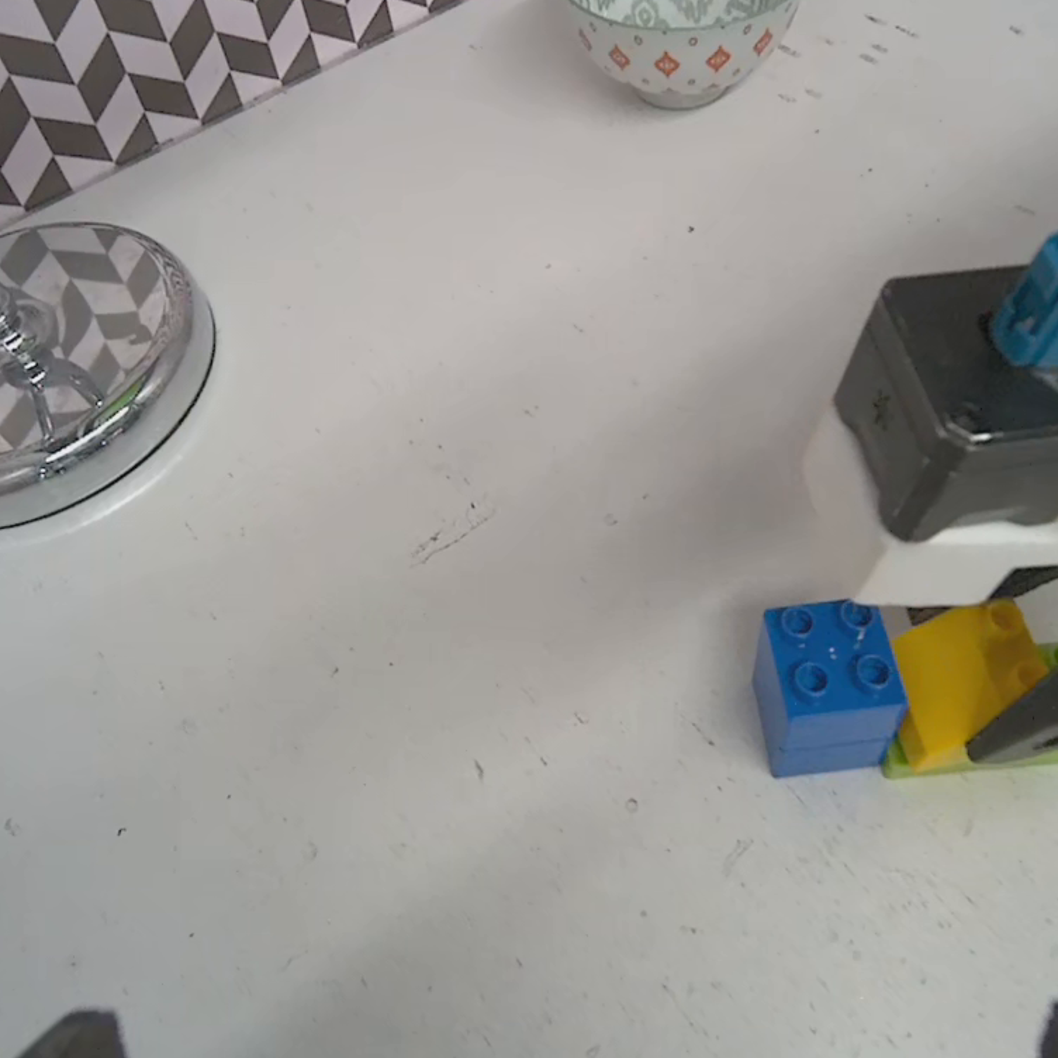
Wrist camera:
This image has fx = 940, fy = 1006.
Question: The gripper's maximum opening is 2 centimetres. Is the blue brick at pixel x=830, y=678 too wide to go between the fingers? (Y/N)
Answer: Y

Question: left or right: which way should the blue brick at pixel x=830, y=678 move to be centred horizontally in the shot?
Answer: left

